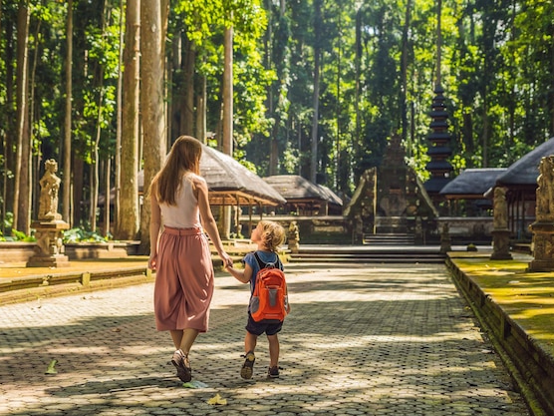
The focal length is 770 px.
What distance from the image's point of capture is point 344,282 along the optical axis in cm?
1735

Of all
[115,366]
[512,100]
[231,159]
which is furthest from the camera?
[512,100]

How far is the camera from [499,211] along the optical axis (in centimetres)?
2118

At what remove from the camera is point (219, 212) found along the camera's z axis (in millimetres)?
34109

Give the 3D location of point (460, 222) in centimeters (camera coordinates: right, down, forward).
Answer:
(993, 81, 4185)

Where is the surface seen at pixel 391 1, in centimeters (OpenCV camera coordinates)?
(1078, -1949, 7320)

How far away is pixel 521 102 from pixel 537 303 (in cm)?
5050

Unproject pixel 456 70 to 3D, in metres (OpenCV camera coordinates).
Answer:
(15.18, -11.61, 65.41)

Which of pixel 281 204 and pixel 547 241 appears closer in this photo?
pixel 547 241

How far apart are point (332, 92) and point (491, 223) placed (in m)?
39.4

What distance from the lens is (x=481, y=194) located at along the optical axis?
43.0 meters

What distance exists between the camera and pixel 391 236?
44418 millimetres

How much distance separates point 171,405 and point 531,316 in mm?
3561

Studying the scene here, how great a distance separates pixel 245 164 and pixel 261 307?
39.5m

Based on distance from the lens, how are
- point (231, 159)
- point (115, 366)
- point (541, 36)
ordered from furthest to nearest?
point (541, 36)
point (231, 159)
point (115, 366)

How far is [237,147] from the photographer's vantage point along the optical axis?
56826 mm

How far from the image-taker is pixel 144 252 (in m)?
23.0

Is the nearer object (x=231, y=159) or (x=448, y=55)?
(x=231, y=159)

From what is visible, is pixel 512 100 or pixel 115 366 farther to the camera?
pixel 512 100

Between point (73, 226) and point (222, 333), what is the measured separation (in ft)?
101

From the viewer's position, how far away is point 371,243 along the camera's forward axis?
141 feet

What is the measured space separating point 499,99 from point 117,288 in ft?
153

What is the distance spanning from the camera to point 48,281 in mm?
12336
